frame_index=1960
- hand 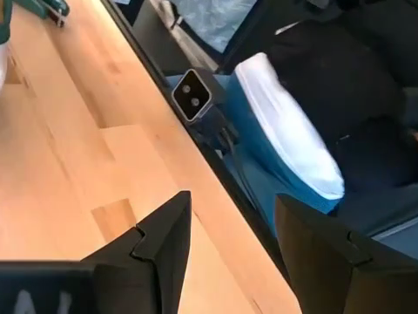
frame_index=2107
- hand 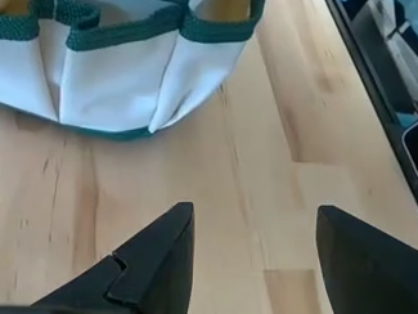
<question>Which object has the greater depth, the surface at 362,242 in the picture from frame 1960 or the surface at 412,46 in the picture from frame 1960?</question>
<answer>the surface at 412,46 in the picture from frame 1960</answer>
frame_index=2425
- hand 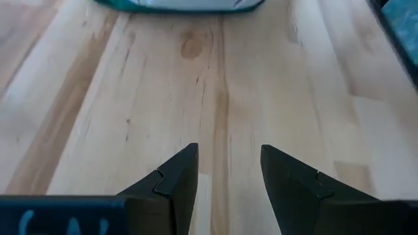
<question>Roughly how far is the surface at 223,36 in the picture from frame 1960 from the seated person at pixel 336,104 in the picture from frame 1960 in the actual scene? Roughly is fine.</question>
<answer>approximately 179 cm</answer>
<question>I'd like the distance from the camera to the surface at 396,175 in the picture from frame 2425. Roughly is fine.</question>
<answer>approximately 17 cm</answer>
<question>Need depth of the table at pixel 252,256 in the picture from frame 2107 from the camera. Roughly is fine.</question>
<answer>approximately 22 cm</answer>
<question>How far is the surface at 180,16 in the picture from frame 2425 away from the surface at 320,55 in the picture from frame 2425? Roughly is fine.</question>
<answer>approximately 15 cm</answer>
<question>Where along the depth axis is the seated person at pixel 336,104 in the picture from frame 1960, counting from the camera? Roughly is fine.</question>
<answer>approximately 56 cm</answer>
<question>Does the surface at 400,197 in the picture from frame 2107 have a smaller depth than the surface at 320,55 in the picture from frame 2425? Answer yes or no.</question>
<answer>no</answer>
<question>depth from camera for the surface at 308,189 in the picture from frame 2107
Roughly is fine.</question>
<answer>approximately 26 cm</answer>
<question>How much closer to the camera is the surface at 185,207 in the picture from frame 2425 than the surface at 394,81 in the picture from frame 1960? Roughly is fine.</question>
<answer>48 cm</answer>
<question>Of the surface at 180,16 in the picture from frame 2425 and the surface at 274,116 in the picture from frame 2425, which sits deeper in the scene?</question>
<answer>the surface at 180,16 in the picture from frame 2425</answer>
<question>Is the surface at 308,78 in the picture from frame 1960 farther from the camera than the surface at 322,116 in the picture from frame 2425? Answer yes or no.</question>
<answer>yes</answer>
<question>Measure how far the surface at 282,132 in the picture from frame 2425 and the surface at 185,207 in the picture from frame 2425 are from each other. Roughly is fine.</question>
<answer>approximately 11 cm</answer>
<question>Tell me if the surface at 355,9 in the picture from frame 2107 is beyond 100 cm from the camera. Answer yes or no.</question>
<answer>no</answer>
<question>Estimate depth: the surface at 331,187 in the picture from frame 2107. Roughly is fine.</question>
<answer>approximately 27 cm</answer>
